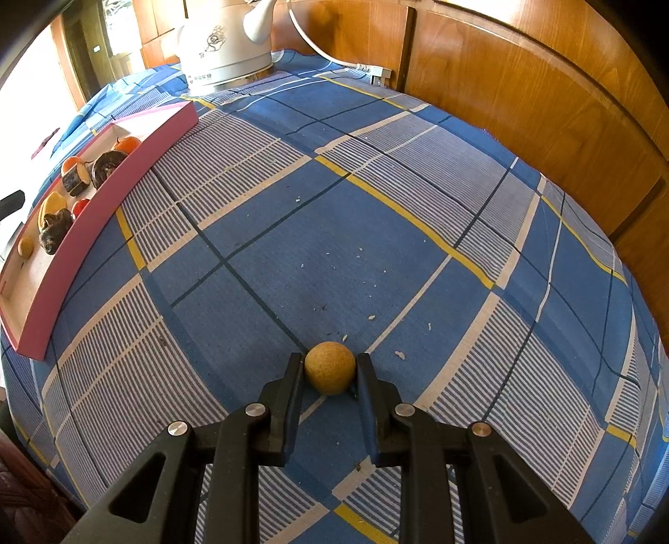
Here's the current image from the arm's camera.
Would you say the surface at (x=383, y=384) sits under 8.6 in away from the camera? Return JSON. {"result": true}
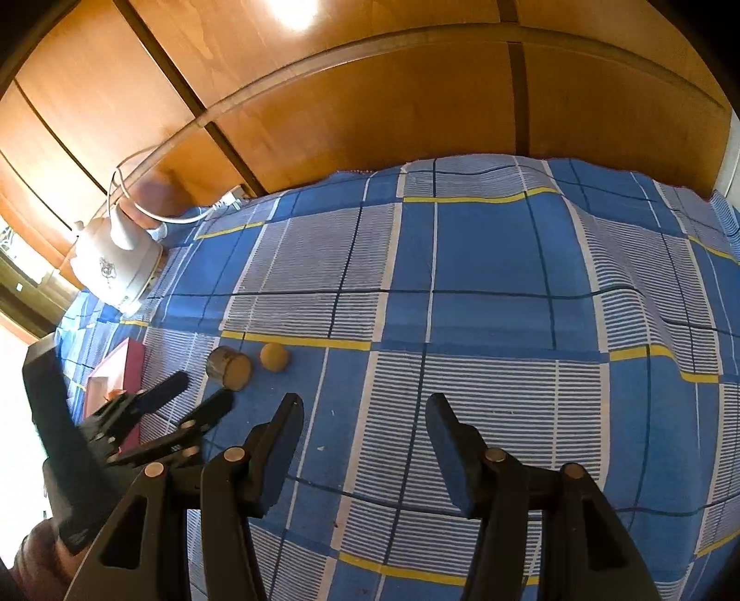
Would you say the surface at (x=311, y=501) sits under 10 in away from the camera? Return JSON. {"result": true}
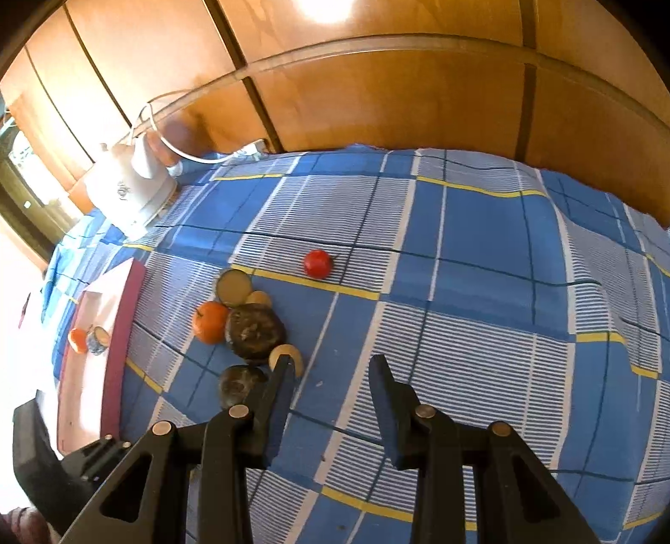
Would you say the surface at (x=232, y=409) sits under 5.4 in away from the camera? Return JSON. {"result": true}
